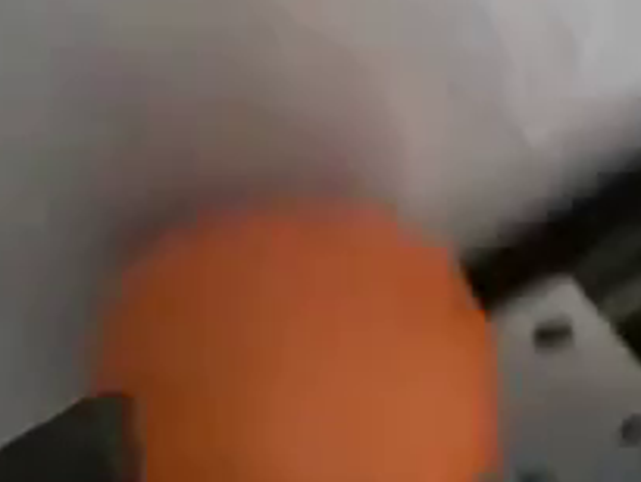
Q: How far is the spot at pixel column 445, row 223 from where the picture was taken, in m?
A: 0.221 m.
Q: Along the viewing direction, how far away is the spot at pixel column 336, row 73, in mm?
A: 187 mm.
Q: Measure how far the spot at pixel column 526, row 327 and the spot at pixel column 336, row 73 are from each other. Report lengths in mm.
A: 73 mm.
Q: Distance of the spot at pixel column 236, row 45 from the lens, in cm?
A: 17.9 cm.
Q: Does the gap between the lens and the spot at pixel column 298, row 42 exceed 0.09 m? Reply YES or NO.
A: YES.
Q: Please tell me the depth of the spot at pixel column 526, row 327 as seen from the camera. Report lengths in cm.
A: 22.1 cm.
